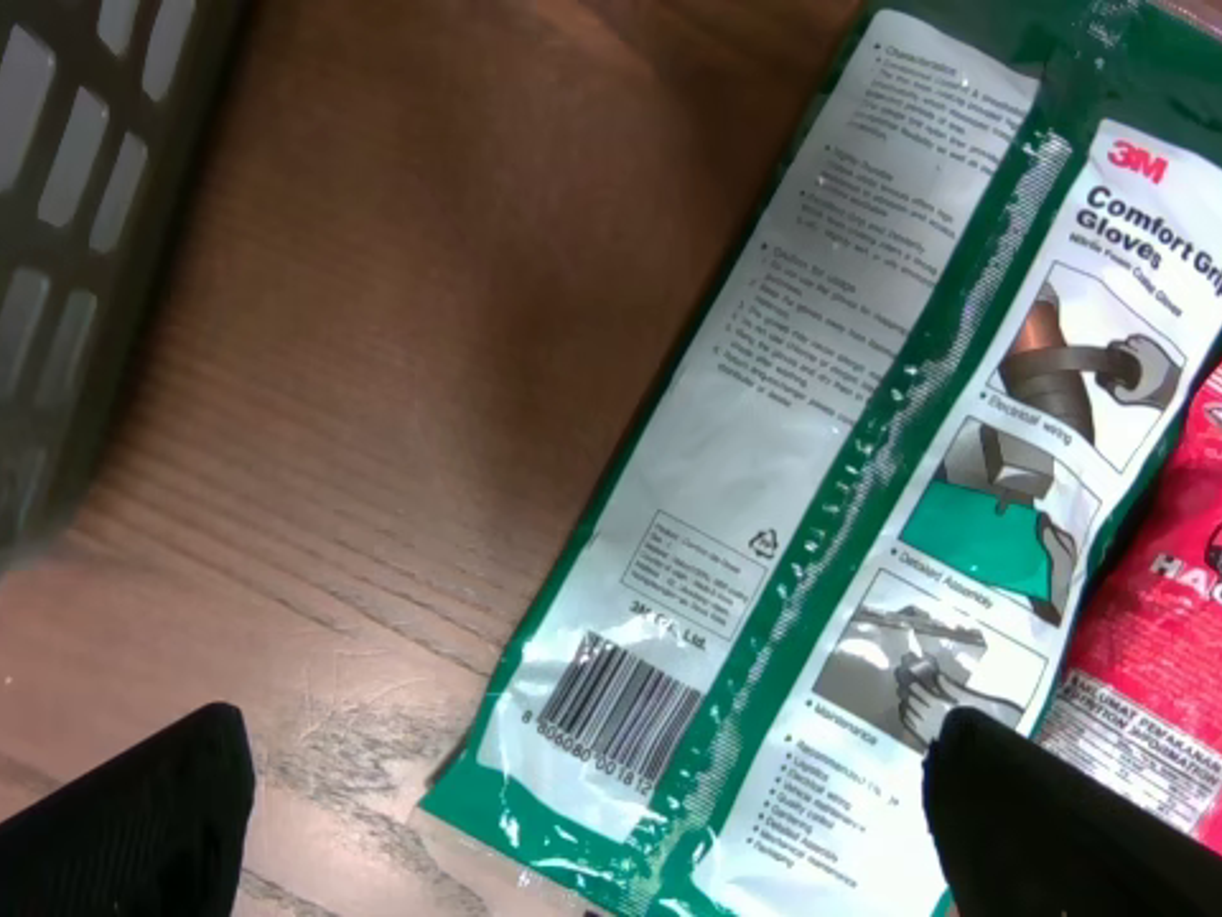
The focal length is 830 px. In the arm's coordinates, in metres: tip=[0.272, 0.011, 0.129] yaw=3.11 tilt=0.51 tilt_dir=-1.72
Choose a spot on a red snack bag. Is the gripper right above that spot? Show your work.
Red snack bag: pixel (1220, 714)
Going straight down, the gripper lands at: (547, 605)
Gap right in the image ≈ 0.172 m
Gap up in the image ≈ -0.025 m
Image right, in the arm's axes = (cos(yaw), sin(yaw)) = (cos(3.11), sin(3.11)) = (-1.000, 0.032)
Image up, in the arm's axes = (-sin(yaw), cos(yaw)) = (-0.032, -1.000)
Move = gap right × image right + gap up × image up = 0.172 × (-1.000, 0.032) + (-0.025) × (-0.032, -1.000) = (-0.171, 0.031) m
Goal = tip + move = (0.272, 0.011) + (-0.171, 0.031) = (0.101, 0.042) m
Length of the move = √((-0.171)² + 0.031²) = 0.174 m
Lined up (within 0.02 m)? 0.174 ≥ 0.02, so no
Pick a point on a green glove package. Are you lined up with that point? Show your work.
Green glove package: pixel (1055, 169)
Going straight down, the gripper lands at: (547, 605)
Gap right in the image ≈ 0.138 m
Gap up in the image ≈ 0.120 m
Image right, in the arm's axes = (cos(yaw), sin(yaw)) = (cos(3.11), sin(3.11)) = (-1.000, 0.032)
Image up, in the arm's axes = (-sin(yaw), cos(yaw)) = (-0.032, -1.000)
Move = gap right × image right + gap up × image up = 0.138 × (-1.000, 0.032) + 0.120 × (-0.032, -1.000) = (-0.142, -0.116) m
Goal = tip + move = (0.272, 0.011) + (-0.142, -0.116) = (0.130, -0.105) m
Length of the move = √((-0.142)² + (-0.116)²) = 0.183 m
Lined up (within 0.02 m)? 0.183 ≥ 0.02, so no
